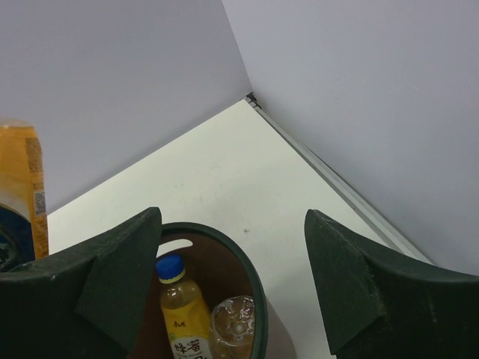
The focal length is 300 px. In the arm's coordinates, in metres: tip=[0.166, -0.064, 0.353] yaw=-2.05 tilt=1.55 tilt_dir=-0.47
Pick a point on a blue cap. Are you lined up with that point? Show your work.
Blue cap: pixel (170, 267)
Where the gripper would land if lowered straight down: (317, 343)
Gap right in the image ≈ -0.128 m
Gap up in the image ≈ 0.049 m
Image right, in the arm's axes = (cos(yaw), sin(yaw)) = (cos(-2.05), sin(-2.05)) = (-0.461, -0.887)
Image up, in the arm's axes = (-sin(yaw), cos(yaw)) = (0.887, -0.461)
Move = gap right * image right + gap up * image up = -0.128 * (-0.461, -0.887) + 0.049 * (0.887, -0.461) = (0.102, 0.091) m
Goal = tip + move = (0.166, -0.064) + (0.102, 0.091) = (0.268, 0.027) m
Distance to move = sqrt(0.102^2 + 0.091^2) = 0.137 m
Lined up (within 0.02 m)? 0.137 >= 0.02, so no
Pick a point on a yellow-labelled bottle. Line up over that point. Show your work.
Yellow-labelled bottle: pixel (185, 310)
Where the gripper would land if lowered straight down: (317, 343)
Gap right in the image ≈ -0.124 m
Gap up in the image ≈ 0.012 m
Image right, in the arm's axes = (cos(yaw), sin(yaw)) = (cos(-2.05), sin(-2.05)) = (-0.461, -0.887)
Image up, in the arm's axes = (-sin(yaw), cos(yaw)) = (0.887, -0.461)
Move = gap right * image right + gap up * image up = -0.124 * (-0.461, -0.887) + 0.012 * (0.887, -0.461) = (0.068, 0.104) m
Goal = tip + move = (0.166, -0.064) + (0.068, 0.104) = (0.234, 0.040) m
Distance to move = sqrt(0.068^2 + 0.104^2) = 0.124 m
Lined up to begin with (within 0.02 m)? 0.124 >= 0.02, so no
